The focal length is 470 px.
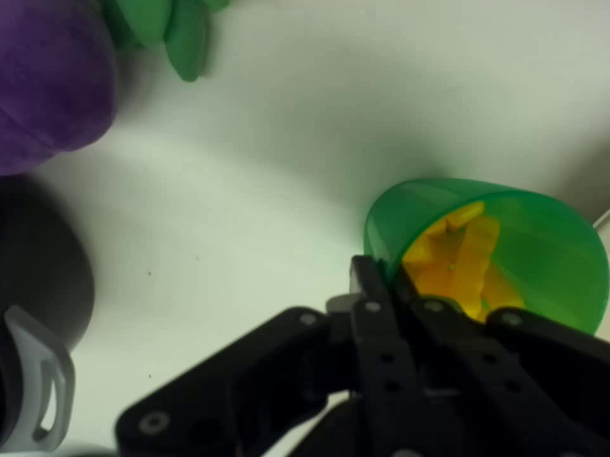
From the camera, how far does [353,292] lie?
152mm

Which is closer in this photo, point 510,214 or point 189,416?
point 189,416

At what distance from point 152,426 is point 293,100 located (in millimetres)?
154

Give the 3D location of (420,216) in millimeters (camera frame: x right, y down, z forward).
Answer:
(39, -4, 159)

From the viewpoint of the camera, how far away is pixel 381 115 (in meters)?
0.209

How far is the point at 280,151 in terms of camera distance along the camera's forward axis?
214 millimetres

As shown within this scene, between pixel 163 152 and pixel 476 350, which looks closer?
pixel 476 350

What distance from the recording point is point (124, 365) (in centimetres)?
26.1

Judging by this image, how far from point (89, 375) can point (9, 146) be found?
6.17 inches

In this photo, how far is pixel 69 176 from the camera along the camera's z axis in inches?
8.50

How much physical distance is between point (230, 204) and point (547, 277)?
13.9cm

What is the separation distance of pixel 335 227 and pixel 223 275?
0.063m

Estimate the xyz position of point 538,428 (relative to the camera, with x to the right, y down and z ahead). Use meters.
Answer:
(0.038, 0.032, 0.077)

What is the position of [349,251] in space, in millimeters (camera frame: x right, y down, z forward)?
(22, 12, 236)

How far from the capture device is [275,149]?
214 millimetres

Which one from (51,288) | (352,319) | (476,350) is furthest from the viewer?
(51,288)

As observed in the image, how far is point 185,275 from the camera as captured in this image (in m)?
0.239

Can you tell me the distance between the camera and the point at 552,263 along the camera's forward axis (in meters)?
0.182

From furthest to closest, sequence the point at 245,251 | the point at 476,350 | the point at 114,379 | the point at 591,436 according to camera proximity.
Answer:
1. the point at 114,379
2. the point at 245,251
3. the point at 476,350
4. the point at 591,436

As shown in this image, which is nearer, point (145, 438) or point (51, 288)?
point (145, 438)

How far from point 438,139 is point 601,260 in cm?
8.3

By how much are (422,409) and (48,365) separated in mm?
141

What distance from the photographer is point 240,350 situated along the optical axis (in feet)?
0.352
